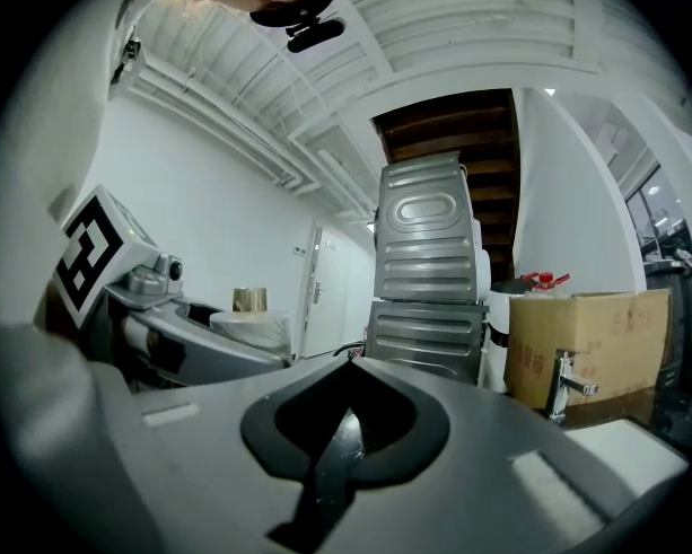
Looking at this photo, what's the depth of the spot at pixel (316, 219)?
2.054 m.
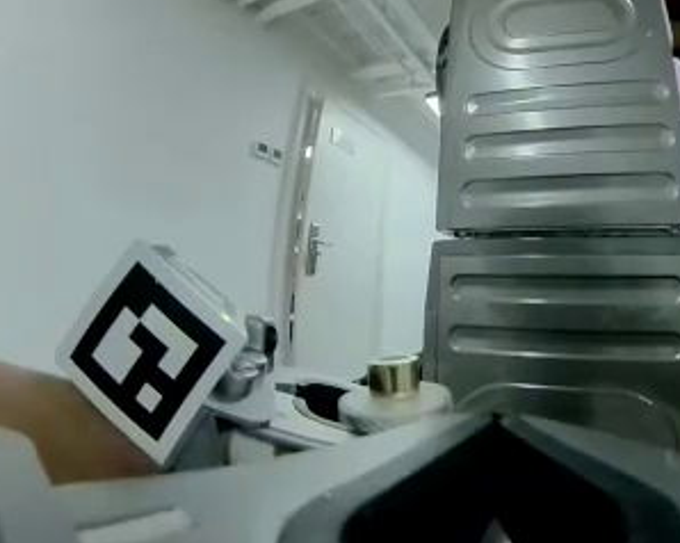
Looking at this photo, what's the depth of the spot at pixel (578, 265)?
0.394 m.
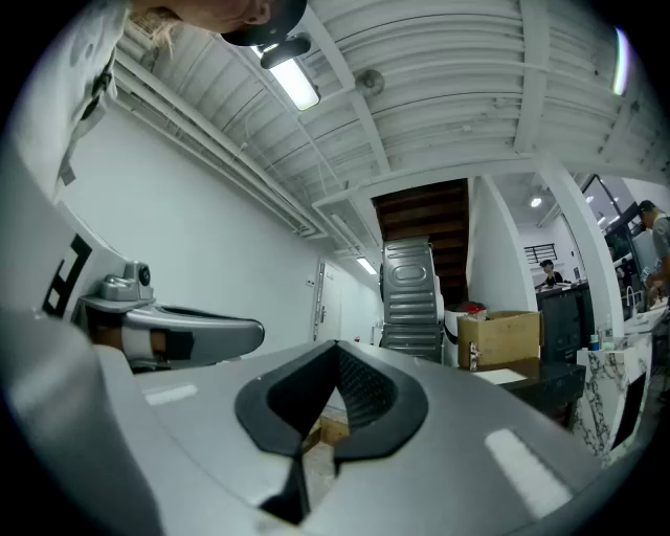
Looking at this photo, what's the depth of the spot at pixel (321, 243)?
2.612 m.
